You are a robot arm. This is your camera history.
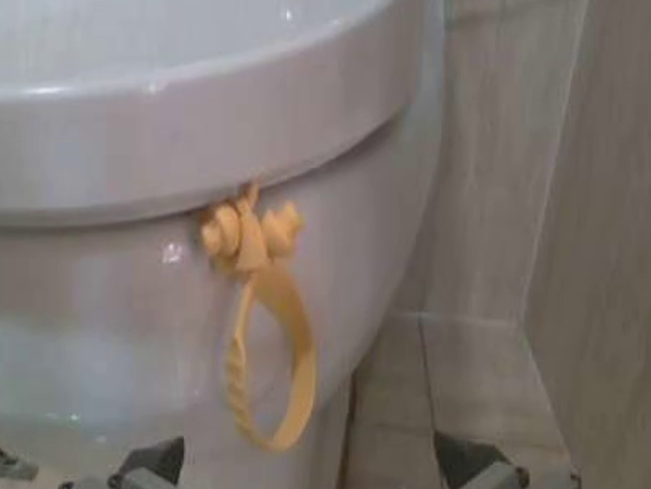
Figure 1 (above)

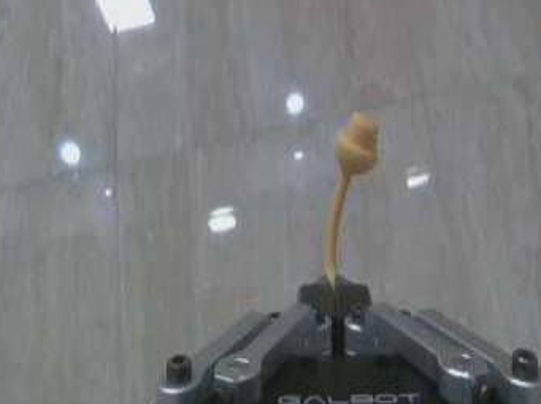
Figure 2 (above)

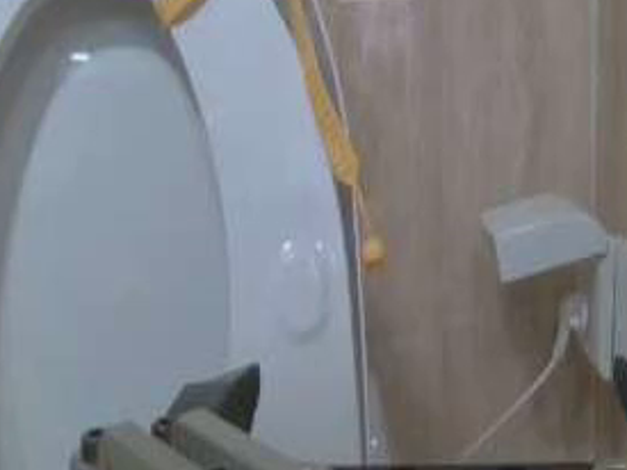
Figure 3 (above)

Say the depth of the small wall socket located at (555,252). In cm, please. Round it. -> 69
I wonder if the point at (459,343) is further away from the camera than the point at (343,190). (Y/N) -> Y
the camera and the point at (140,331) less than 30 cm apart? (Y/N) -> N
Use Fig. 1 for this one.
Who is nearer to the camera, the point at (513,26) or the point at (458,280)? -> point at (513,26)
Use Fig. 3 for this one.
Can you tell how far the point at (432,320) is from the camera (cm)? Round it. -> 84
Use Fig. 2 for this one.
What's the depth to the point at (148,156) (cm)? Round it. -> 50
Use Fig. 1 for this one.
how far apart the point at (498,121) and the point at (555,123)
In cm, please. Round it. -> 8
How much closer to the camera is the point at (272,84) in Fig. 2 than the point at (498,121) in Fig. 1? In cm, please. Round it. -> 33
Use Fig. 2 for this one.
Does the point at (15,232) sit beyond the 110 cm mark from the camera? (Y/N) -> N
